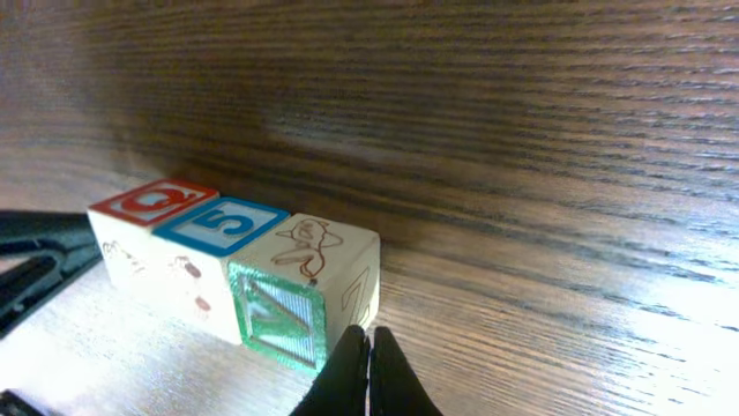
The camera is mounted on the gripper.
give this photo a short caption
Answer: toy blocks lined up on a wooden table
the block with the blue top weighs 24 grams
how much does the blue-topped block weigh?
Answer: 24 grams
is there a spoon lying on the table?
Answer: no
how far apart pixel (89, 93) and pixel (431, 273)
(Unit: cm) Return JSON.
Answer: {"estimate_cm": 14.7}
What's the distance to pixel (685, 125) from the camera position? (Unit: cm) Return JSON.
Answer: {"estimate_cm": 6.7}
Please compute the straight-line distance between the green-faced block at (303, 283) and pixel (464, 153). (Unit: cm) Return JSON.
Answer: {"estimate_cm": 4.8}
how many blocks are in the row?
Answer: 3
